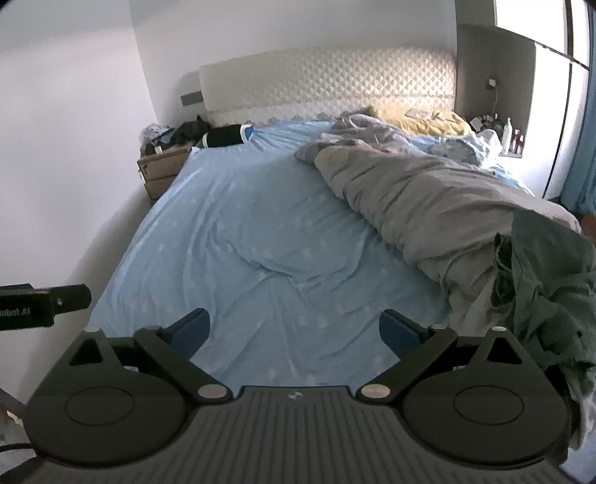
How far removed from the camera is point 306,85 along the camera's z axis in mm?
1559

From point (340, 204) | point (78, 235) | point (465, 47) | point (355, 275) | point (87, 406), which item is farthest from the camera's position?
point (465, 47)

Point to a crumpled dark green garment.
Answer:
(548,298)

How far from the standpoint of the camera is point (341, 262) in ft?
2.395

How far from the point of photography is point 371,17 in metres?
1.283

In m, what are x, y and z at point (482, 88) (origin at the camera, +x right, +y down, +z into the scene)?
(1.411, -1.176, 1.455)

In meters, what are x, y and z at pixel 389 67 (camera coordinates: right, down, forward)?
(0.615, -1.153, 1.438)

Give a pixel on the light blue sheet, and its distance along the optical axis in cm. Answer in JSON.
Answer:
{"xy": [261, 238], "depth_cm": 85.2}

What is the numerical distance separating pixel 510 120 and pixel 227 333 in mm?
2195

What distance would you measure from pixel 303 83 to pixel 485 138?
1.139m

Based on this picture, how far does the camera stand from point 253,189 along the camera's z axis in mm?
1092

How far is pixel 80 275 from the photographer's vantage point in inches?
42.41

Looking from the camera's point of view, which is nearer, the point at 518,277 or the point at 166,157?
the point at 518,277

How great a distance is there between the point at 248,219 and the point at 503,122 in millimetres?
1997

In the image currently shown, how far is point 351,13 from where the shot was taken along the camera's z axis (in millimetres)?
1284

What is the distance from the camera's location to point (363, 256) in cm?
73.5

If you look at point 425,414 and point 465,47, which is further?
point 465,47

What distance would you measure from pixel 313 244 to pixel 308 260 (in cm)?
6.4

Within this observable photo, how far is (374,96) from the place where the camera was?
157.4cm
